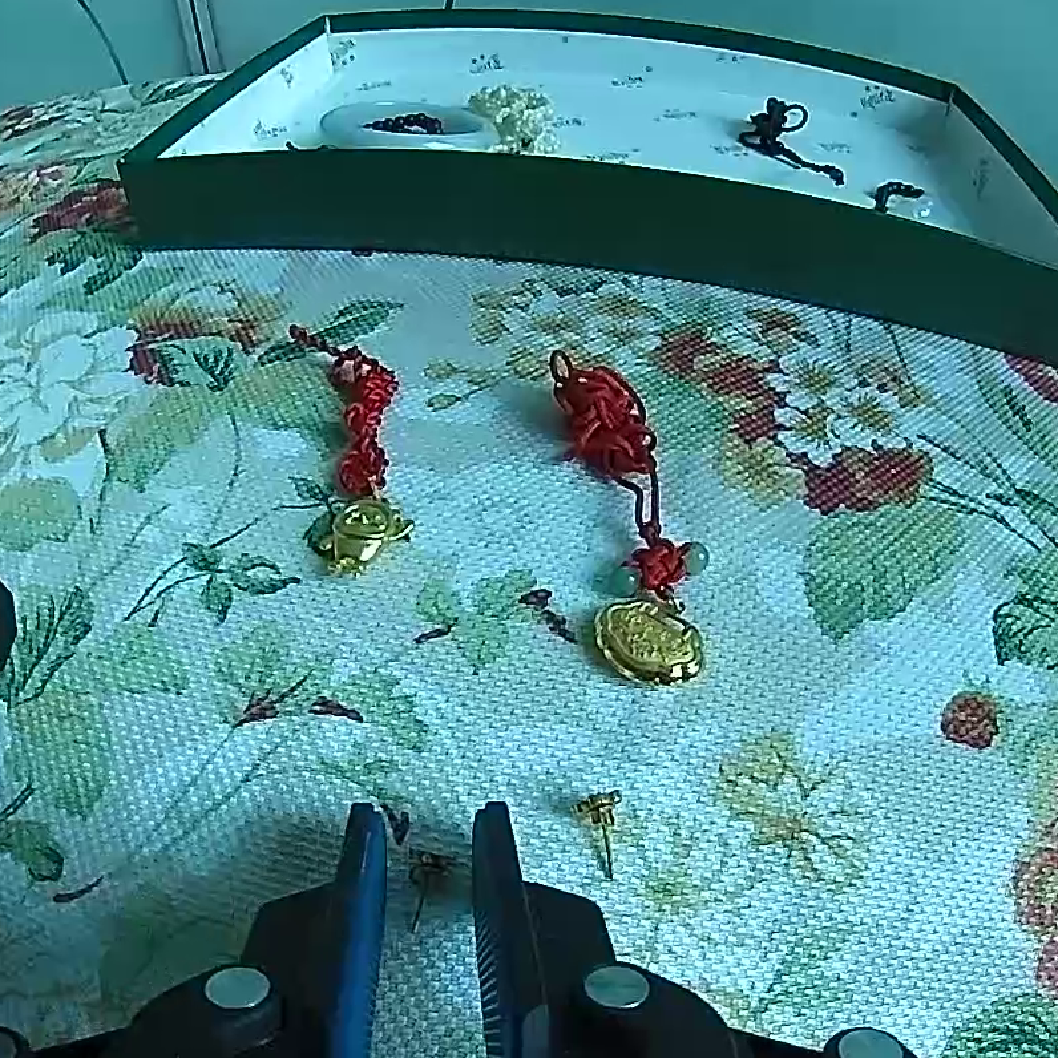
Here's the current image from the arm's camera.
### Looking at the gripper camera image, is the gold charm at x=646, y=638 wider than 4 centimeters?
No.

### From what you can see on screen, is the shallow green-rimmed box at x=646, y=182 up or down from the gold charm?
Up.

